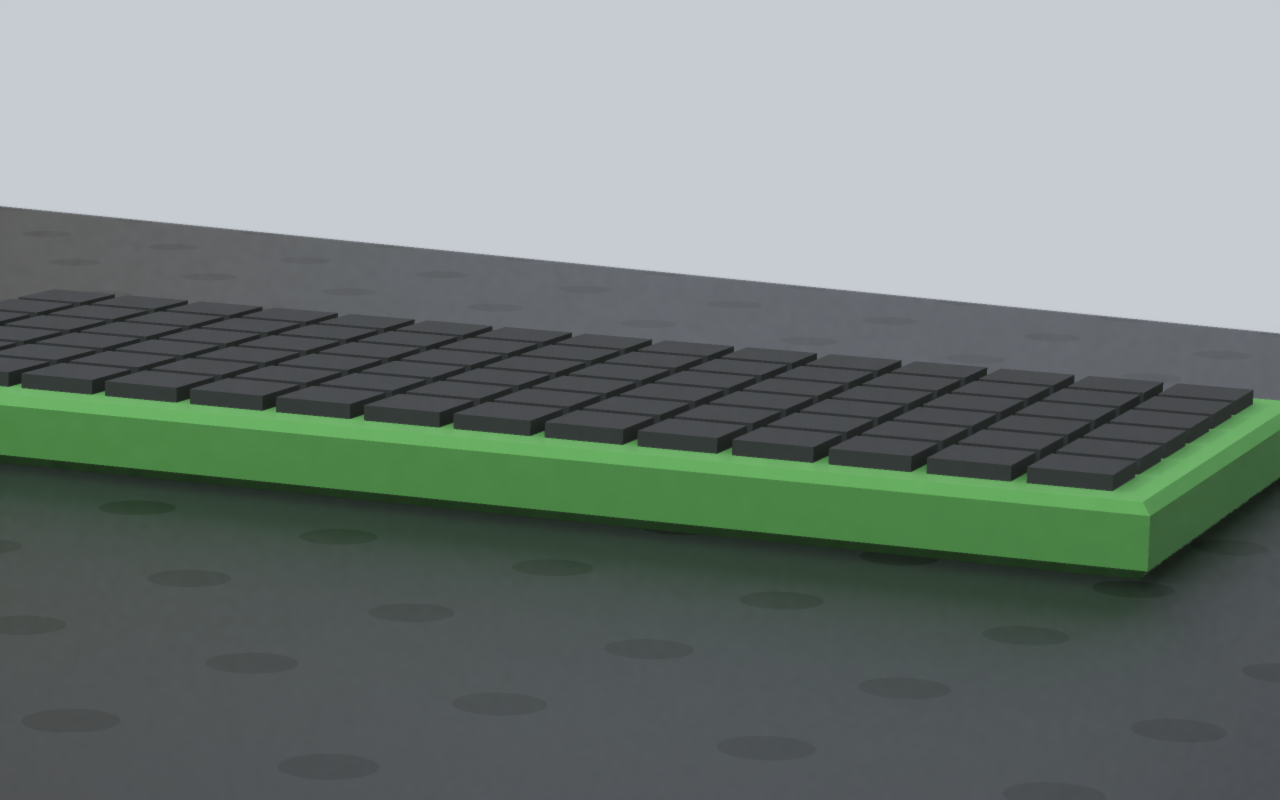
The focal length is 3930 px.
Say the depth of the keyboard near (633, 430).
74.5 centimetres

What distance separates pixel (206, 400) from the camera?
77.2 centimetres

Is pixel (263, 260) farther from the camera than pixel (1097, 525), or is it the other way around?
pixel (263, 260)

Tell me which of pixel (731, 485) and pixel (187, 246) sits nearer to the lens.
pixel (731, 485)

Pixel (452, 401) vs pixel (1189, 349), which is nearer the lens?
pixel (452, 401)

